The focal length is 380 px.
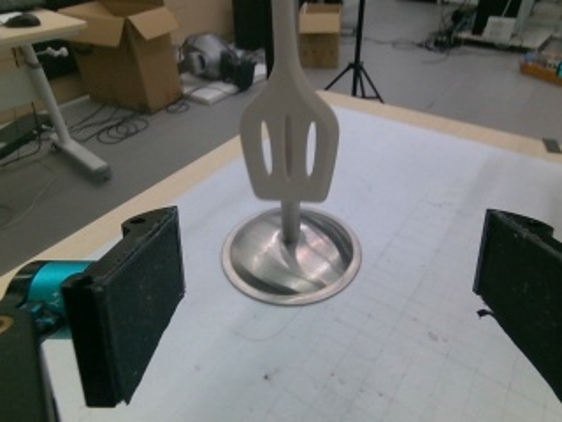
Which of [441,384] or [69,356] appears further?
[69,356]

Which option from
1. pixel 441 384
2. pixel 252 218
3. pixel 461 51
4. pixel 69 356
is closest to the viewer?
pixel 441 384

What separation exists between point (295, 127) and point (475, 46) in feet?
11.427

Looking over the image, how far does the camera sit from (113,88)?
2268 mm

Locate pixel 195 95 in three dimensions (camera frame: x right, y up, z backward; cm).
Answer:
(-51.3, 69.5, -231.5)

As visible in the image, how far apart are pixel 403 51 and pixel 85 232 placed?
316.2cm

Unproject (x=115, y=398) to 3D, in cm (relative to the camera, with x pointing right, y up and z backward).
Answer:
(-3.0, -3.4, -6.9)

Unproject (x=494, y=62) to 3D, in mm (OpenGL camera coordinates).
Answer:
(1599, 1112, -2790)

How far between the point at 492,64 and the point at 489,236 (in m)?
3.265

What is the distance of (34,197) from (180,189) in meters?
1.397

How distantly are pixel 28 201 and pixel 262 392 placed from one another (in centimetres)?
167.5

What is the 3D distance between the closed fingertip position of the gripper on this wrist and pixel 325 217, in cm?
33.9

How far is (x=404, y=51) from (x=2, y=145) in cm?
281.6

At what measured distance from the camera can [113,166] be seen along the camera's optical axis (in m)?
1.790

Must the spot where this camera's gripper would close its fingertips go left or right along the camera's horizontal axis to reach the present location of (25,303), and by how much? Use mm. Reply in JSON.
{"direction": "left", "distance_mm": 63}

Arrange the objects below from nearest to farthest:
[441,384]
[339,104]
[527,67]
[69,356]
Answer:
[441,384] < [69,356] < [339,104] < [527,67]

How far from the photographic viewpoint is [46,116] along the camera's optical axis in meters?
2.161

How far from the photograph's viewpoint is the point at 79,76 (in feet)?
7.903

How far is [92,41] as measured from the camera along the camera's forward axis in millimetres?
1998

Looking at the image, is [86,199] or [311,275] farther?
[86,199]

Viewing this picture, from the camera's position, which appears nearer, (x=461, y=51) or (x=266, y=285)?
(x=266, y=285)

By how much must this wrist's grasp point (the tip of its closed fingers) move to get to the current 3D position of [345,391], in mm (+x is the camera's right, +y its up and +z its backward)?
(37, -131, -178)

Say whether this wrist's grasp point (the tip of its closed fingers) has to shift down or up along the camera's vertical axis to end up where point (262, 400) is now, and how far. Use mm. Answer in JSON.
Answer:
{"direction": "down", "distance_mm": 136}

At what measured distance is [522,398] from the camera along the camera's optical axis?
28.0 cm

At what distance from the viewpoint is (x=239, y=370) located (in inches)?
12.14

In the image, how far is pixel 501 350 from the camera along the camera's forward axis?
31.1cm

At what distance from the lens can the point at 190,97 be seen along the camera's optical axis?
91.80 inches
